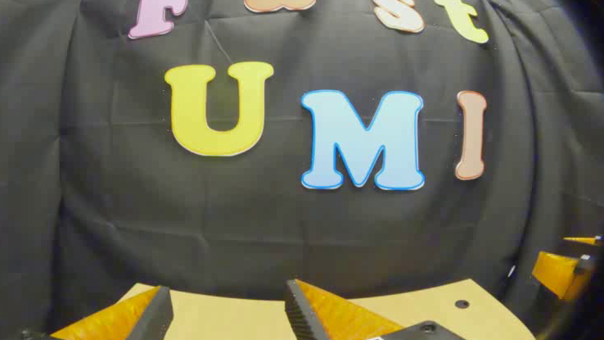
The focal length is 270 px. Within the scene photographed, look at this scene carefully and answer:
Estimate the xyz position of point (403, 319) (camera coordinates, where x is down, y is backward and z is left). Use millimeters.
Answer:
(410, -527, -296)

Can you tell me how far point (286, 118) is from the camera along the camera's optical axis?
728 millimetres

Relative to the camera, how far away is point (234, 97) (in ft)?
2.342

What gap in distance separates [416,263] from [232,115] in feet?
2.569

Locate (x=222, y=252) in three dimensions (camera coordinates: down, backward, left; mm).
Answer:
(294, -747, 233)

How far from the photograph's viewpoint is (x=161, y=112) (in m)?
0.702

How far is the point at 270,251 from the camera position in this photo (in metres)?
0.756

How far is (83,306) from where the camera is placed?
663 millimetres

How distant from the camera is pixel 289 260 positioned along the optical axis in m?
0.761

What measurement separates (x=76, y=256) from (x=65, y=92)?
0.756 meters

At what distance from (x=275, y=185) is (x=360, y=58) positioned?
1.636ft

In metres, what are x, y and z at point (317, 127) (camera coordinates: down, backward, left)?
(-0.132, -0.726, -0.046)

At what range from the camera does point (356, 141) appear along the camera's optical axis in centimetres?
72.8

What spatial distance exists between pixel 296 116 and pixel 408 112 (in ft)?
1.114

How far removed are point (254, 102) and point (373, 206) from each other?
482 mm

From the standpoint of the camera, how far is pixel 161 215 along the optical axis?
72.3 cm

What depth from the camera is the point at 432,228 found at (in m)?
0.750

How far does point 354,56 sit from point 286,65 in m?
0.212
